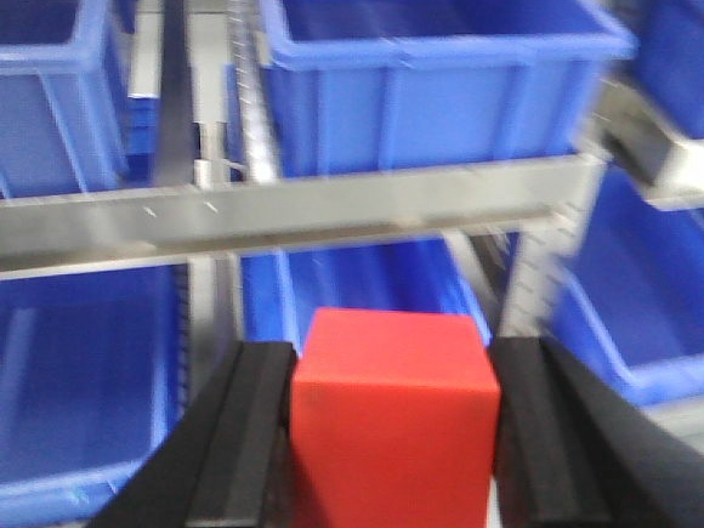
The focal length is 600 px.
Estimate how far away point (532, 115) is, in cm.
66.4
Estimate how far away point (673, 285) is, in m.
1.170
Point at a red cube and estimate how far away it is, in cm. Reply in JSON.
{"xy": [395, 391], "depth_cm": 9.1}
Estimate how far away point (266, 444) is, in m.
0.082
